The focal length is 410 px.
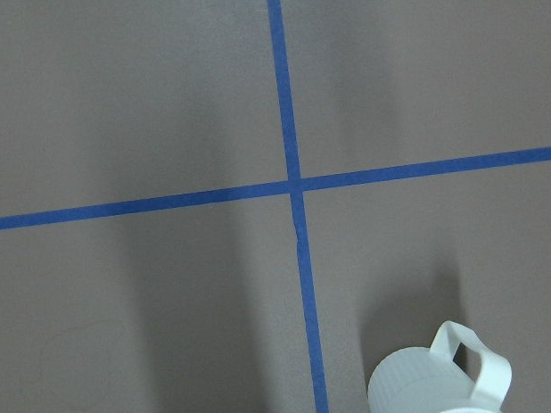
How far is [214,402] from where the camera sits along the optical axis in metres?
0.34

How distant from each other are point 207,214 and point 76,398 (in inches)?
7.51

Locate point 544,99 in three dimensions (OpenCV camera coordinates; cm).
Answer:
(20.2, -8.0, 30.9)

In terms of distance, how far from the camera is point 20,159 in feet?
1.09

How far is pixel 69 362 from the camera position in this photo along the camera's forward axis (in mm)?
341

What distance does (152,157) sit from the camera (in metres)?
0.33

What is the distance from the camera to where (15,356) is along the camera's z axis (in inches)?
13.51

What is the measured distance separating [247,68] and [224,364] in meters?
0.24

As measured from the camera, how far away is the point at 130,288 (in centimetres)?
33.5

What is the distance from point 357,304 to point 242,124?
168mm

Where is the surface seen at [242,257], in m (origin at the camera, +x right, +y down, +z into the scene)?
(-0.027, 0.041, 0.328)

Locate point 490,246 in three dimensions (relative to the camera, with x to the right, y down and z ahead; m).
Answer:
(0.166, 0.031, 0.318)

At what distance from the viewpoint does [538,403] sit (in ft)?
1.06

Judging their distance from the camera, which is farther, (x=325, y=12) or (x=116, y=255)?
(x=116, y=255)

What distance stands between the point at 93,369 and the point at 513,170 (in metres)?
0.37

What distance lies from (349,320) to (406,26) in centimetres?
23.1

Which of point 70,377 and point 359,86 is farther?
point 70,377

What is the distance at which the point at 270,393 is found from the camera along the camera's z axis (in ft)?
1.10

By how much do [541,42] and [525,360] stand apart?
244 millimetres

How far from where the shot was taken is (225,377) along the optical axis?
13.19 inches
